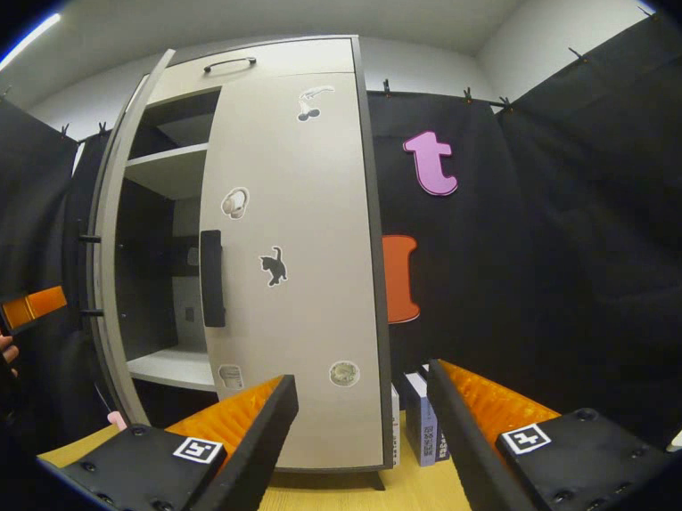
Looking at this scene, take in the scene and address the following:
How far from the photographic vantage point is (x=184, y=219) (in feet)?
2.25

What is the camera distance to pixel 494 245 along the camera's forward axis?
2.864 feet

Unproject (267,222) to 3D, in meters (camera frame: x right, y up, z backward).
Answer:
(-0.101, 0.052, -0.381)

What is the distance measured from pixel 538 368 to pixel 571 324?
8.95 inches

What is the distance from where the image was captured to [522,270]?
849mm

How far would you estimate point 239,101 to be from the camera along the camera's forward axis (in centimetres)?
41.0

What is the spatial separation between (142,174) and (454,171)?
944 millimetres

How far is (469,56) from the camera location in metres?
1.45

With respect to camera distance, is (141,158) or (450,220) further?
(450,220)

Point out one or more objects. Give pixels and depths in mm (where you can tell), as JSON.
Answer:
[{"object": "shelves", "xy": [171, 167], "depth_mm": 478}, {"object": "dark handle", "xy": [210, 278], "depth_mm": 341}, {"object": "wooden tabletop", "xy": [349, 510]}, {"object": "whole cabinet", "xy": [243, 67], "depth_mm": 434}]

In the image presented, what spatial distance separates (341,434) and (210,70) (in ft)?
2.63

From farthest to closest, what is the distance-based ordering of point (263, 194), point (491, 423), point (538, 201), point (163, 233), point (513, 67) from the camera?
1. point (513, 67)
2. point (538, 201)
3. point (163, 233)
4. point (263, 194)
5. point (491, 423)

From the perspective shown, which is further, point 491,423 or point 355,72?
point 355,72

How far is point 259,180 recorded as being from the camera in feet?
1.27

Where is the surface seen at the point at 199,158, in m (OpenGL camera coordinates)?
(-0.271, 0.206, -0.465)

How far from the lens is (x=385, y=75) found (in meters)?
1.38

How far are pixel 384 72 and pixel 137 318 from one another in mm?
1813

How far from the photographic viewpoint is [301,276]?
374mm
